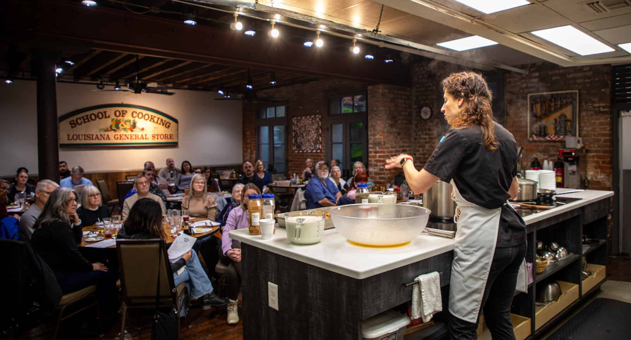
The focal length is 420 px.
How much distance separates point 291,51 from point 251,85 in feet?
5.67

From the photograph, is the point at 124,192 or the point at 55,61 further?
the point at 124,192

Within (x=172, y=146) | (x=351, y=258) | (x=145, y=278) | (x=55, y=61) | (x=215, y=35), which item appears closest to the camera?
(x=351, y=258)

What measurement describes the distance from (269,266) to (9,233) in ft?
10.3

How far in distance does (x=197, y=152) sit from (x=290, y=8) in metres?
8.89

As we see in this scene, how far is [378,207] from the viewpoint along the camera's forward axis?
2410 millimetres

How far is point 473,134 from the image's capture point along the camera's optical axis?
190 cm

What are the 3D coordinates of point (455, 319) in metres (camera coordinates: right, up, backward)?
(0.69, -0.74, -2.05)

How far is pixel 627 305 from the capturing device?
3.96 metres

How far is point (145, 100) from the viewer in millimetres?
10578

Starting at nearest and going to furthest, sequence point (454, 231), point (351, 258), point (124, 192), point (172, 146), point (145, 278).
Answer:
1. point (351, 258)
2. point (454, 231)
3. point (145, 278)
4. point (124, 192)
5. point (172, 146)

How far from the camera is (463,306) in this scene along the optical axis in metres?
2.01

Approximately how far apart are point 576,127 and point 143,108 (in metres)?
9.37

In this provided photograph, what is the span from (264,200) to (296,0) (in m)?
1.66

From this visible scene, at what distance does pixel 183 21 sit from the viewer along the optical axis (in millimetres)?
5359

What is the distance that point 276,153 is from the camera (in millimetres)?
11180

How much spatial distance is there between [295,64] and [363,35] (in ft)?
8.56

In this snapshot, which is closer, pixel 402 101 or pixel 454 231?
pixel 454 231

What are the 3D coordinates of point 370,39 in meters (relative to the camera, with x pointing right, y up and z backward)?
(0.61, 1.45, -4.61)

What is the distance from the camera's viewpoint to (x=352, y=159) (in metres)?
9.05

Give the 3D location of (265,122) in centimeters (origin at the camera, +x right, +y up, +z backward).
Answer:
(-138, 131, -1149)

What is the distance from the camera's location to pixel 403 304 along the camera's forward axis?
2.36 m
